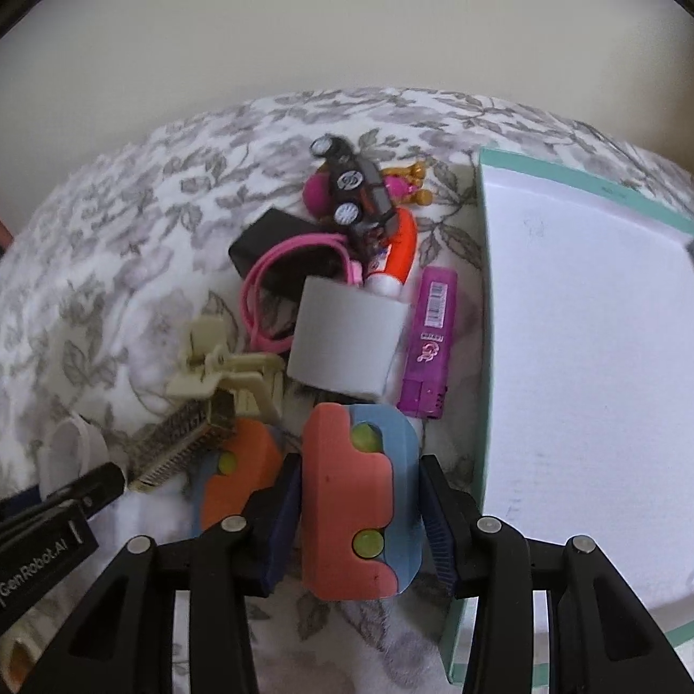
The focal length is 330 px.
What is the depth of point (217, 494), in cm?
11.9
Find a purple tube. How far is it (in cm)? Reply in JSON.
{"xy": [428, 341], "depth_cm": 14.8}
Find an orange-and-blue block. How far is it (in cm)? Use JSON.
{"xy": [359, 502], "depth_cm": 10.6}
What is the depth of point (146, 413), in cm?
16.2
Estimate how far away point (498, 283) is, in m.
0.17
